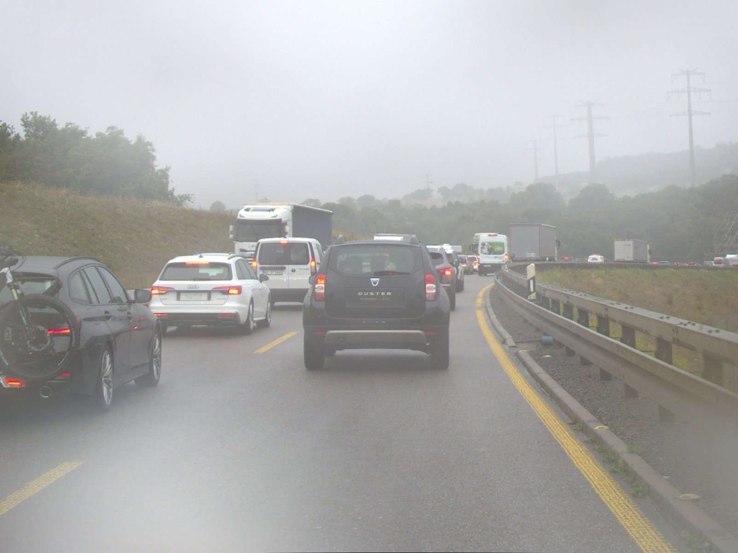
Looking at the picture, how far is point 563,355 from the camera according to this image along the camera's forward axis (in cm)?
2089

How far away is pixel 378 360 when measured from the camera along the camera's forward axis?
61.1 ft

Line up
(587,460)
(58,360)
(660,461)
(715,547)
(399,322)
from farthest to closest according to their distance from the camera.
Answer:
1. (399,322)
2. (58,360)
3. (587,460)
4. (660,461)
5. (715,547)

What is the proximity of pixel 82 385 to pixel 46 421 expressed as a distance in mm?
405

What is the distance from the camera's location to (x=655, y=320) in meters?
13.0

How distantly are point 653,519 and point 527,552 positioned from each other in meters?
1.14

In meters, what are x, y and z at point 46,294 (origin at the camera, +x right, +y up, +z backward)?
(-2.63, -0.15, -12.92)

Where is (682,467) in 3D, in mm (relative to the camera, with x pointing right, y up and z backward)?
(2049, -1245, -10302)

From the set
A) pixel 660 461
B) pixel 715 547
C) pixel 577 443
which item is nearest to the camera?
pixel 715 547

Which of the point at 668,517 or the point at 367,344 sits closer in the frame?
the point at 668,517

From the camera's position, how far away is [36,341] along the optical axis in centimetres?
1277

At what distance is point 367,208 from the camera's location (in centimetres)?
1860

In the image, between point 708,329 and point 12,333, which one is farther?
point 12,333

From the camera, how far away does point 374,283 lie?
61.1 feet

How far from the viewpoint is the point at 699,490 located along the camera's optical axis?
9381mm

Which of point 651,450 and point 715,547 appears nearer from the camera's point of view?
point 715,547

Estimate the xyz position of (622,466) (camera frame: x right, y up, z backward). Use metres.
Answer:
(1.76, -1.31, -10.92)

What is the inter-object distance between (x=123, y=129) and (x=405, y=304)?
633 centimetres

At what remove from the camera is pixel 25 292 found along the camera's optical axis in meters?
12.8

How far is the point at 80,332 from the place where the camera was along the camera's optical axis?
12995mm

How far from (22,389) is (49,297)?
30.3 inches

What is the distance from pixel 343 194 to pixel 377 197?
0.42 meters

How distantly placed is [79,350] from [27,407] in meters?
0.68
